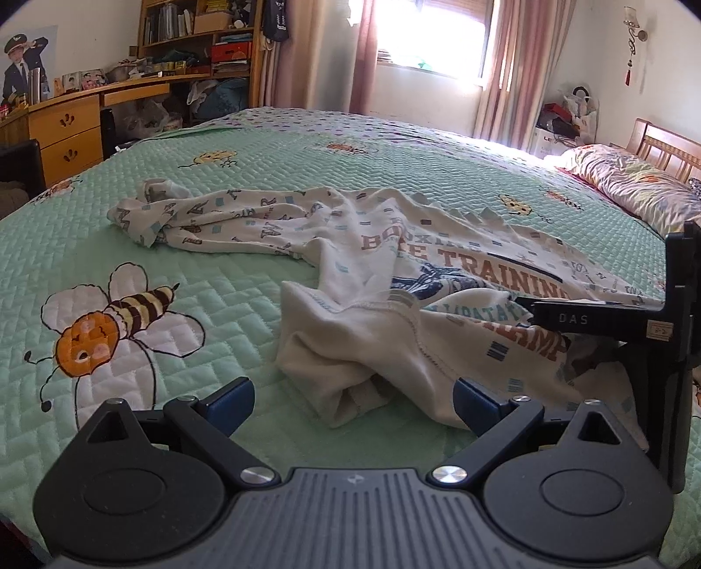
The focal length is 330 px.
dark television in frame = no
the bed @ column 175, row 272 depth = 0.252 m
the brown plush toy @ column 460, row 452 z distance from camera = not in frame
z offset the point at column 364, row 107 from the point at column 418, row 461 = 1.898 m
